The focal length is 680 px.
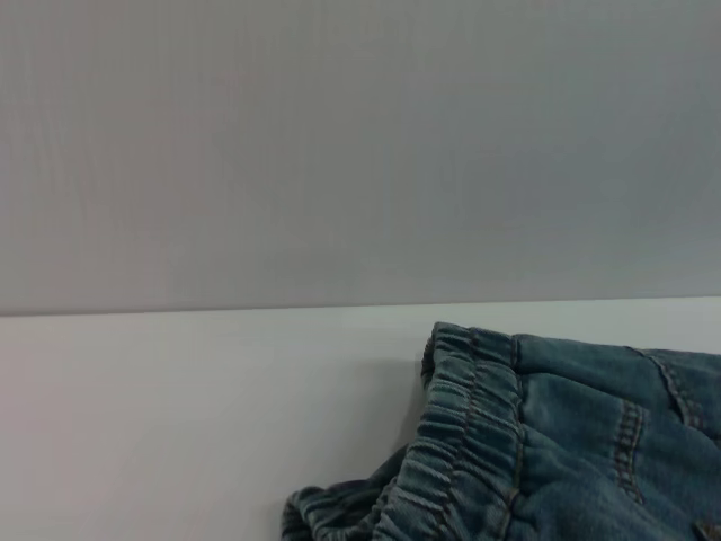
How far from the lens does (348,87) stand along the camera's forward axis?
0.986ft

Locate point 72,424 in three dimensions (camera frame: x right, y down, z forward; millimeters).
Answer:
(-124, 67, 307)

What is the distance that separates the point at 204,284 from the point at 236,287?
0.65 inches

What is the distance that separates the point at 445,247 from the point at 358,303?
0.192ft

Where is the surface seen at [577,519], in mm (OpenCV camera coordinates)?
(72, 79, 223)

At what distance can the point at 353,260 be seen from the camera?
36.7 centimetres

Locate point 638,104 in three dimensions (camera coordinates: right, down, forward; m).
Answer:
(0.137, -0.082, 0.334)

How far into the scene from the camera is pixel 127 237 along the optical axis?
33.4 centimetres

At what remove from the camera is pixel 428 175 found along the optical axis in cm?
33.9

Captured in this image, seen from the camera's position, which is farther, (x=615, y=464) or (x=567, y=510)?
(x=615, y=464)

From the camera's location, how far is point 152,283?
1.161 feet

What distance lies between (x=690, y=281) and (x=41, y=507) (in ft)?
1.223

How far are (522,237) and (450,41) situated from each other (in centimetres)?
12.6

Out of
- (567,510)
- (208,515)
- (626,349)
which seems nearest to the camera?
(567,510)

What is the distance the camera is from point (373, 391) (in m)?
0.341

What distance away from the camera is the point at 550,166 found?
0.349 meters

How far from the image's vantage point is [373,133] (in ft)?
1.045

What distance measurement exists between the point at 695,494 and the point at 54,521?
0.862 feet

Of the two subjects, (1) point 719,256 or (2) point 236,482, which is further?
(1) point 719,256

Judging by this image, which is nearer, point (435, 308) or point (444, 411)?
point (444, 411)

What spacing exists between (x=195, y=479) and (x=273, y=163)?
144mm

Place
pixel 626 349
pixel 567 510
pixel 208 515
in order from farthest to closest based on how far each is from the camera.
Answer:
pixel 626 349, pixel 208 515, pixel 567 510

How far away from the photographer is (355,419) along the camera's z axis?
32.7 centimetres
